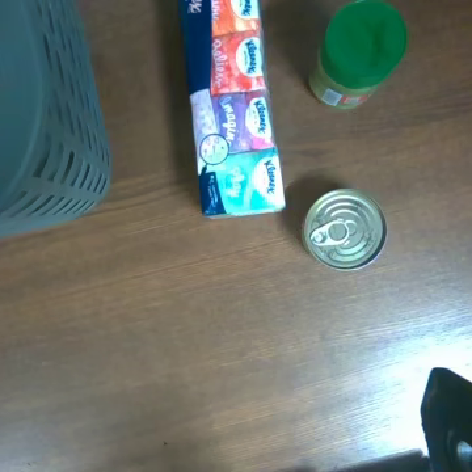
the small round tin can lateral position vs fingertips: 5.0 inches to the right.
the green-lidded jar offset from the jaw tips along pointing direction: 12.2 inches.
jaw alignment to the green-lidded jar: 5.0 inches to the right; 2.8 inches up.
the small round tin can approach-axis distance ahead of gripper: 11.4 inches.
